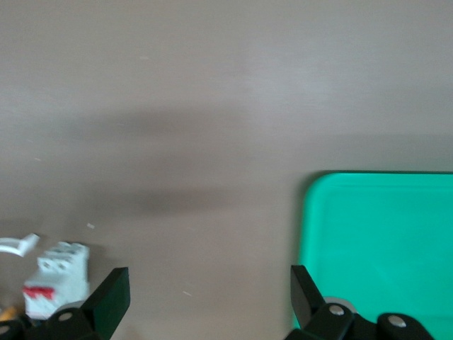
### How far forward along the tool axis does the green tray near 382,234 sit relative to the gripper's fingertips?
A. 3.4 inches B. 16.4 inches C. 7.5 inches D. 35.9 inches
C. 7.5 inches

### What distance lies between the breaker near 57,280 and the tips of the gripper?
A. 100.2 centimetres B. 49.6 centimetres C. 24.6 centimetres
C. 24.6 centimetres

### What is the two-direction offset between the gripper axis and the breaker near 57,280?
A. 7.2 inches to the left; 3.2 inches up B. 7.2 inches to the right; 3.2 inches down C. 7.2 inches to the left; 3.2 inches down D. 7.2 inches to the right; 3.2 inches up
C. 7.2 inches to the left; 3.2 inches down

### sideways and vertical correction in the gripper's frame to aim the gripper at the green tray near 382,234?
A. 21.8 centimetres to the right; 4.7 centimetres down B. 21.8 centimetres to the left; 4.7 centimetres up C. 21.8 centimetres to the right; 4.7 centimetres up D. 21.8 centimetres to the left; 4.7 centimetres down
A. 21.8 centimetres to the right; 4.7 centimetres down

